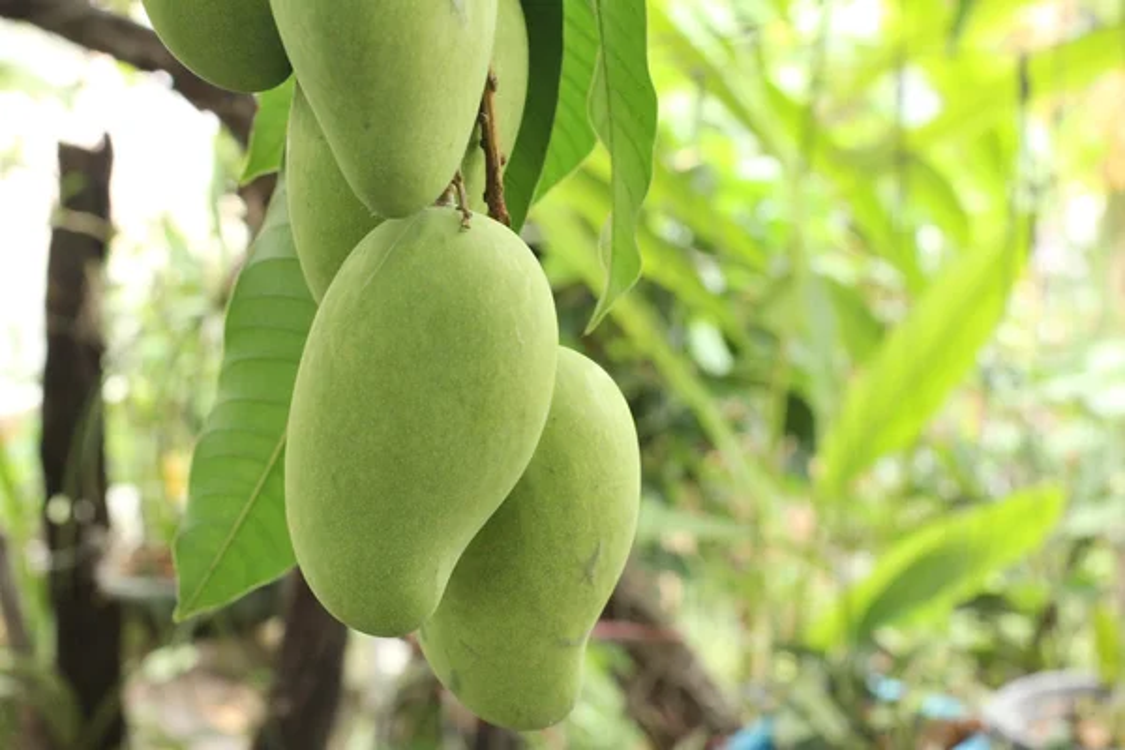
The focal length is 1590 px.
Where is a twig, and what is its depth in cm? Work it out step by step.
Position in the image: (492, 152)
Edges: (488, 70), (499, 222)
Size in pixels = √((499 - 488)² + (222 - 70)²) = 152 px
Real size ≈ 4.6 cm
Depth = focal length · real size / size in pixels = 1590 · 4.6 / 152 = 48.1 cm
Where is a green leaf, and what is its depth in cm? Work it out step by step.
Position in the image: (246, 430)
Edges: (216, 606), (284, 186)
Size in pixels = √((284 - 216)² + (606 - 186)²) = 425 px
Real size ≈ 15.7 cm
Depth = focal length · real size / size in pixels = 1590 · 15.7 / 425 = 58.7 cm
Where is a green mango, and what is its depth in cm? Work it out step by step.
Position in the image: (413, 411)
Edges: (349, 625), (473, 216)
Size in pixels = √((473 - 349)² + (625 - 216)²) = 427 px
Real size ≈ 11.6 cm
Depth = focal length · real size / size in pixels = 1590 · 11.6 / 427 = 43.2 cm
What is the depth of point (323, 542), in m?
0.43
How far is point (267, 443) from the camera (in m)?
0.59
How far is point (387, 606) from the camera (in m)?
0.43
